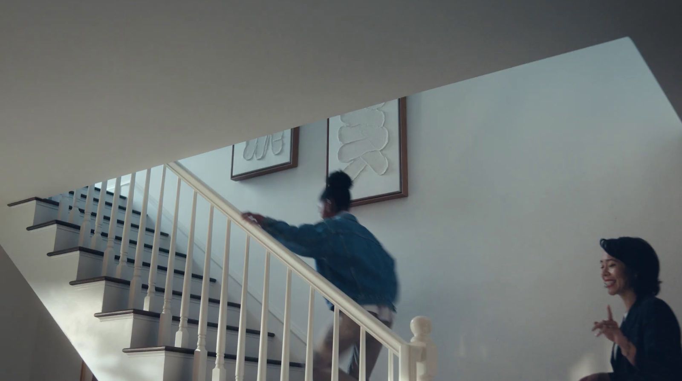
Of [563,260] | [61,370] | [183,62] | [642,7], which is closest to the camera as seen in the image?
[642,7]

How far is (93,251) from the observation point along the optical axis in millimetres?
3262

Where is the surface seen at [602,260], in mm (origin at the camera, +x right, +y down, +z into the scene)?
(1238, 332, 2801)

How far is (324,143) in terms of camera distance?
400 cm

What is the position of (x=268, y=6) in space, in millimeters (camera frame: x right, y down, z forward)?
(-216, -547, 1765)

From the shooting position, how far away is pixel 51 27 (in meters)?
1.86

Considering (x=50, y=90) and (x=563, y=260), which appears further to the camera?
(x=563, y=260)

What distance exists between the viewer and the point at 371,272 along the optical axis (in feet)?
11.1

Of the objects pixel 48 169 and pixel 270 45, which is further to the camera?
pixel 48 169

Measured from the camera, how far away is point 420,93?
363cm

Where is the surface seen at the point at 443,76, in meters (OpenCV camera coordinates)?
(0.37, -0.41, 2.13)

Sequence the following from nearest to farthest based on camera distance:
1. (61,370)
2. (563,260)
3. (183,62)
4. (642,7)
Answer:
(642,7) < (183,62) < (563,260) < (61,370)

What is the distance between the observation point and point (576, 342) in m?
2.78

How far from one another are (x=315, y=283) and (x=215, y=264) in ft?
7.60

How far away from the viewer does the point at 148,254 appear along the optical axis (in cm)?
408

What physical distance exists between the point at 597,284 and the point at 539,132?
2.72 ft

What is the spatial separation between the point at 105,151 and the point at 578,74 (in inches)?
94.9

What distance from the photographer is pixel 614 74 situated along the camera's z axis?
2932 millimetres

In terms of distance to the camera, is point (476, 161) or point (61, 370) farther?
point (61, 370)

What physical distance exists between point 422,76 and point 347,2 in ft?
1.65

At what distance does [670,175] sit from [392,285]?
1.51 meters

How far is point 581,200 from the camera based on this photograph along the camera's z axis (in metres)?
2.91

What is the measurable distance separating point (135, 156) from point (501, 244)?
1925 millimetres
